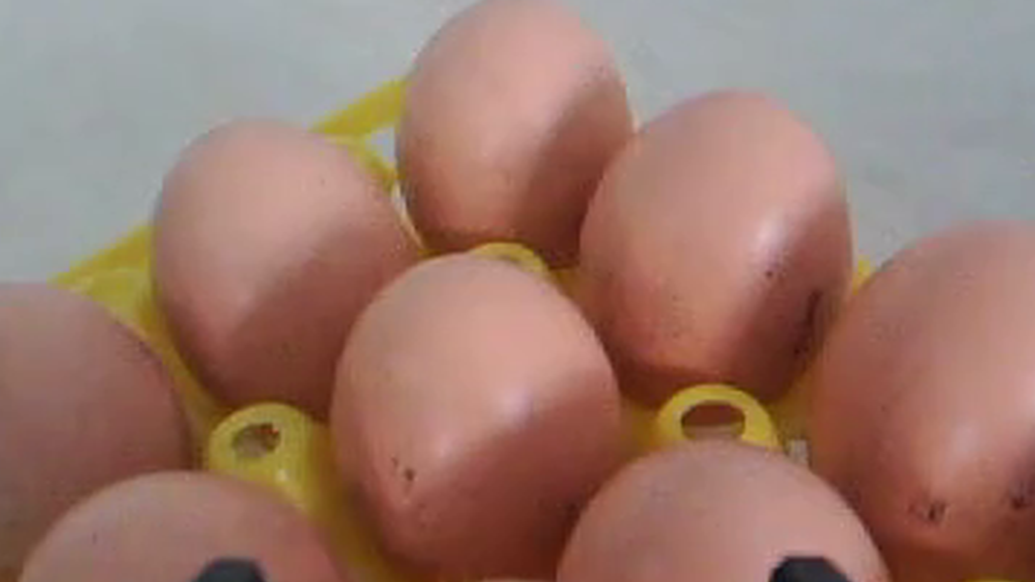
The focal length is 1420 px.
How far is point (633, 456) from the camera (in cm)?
21.0
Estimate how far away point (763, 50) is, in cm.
35.7
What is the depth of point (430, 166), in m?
0.246
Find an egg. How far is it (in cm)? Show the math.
Location: (717, 241)
Edges: (705, 98), (719, 381)
Span in the image = √((719 − 705)² + (381 − 98)²) = 283 px
Real span ≈ 4.4 cm
Distance from the camera = focal length × real span / span in the image = 1420 × 4.4 / 283 = 22.1 cm
